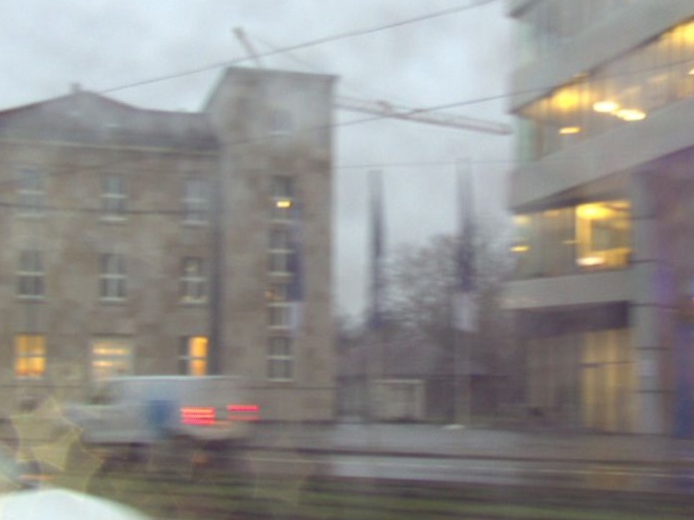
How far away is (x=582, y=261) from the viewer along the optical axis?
38951mm

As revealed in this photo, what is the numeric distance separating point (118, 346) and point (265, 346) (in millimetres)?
6618

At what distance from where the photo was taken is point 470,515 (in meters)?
12.3

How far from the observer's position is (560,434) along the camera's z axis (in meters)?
36.1

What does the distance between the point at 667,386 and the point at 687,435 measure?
236 cm

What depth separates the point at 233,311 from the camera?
46262mm

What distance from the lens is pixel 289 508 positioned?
1293 centimetres

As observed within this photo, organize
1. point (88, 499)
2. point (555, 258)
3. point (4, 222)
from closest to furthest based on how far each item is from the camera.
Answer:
point (88, 499), point (555, 258), point (4, 222)

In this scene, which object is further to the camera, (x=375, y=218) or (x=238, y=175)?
(x=238, y=175)

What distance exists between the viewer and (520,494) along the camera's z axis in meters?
16.3

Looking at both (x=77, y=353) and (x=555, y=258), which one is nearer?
(x=555, y=258)

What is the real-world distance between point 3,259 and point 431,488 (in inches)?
1277

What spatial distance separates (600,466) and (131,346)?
29.1m

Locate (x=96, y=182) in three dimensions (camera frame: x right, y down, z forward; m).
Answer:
(-11.18, -3.33, 46.70)

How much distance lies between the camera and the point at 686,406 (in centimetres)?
3254

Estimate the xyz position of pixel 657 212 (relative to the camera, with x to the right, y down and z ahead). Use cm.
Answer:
(978, -140, 3451)

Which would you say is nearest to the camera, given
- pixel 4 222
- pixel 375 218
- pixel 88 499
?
pixel 88 499

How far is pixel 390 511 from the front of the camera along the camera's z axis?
12994mm

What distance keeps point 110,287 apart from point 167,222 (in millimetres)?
3895

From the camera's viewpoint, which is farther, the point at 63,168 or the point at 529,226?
the point at 63,168

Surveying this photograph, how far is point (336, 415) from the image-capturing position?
47254 mm

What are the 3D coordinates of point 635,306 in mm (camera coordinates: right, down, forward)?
(9182, 1517, 34460)

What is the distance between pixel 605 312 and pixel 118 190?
896 inches
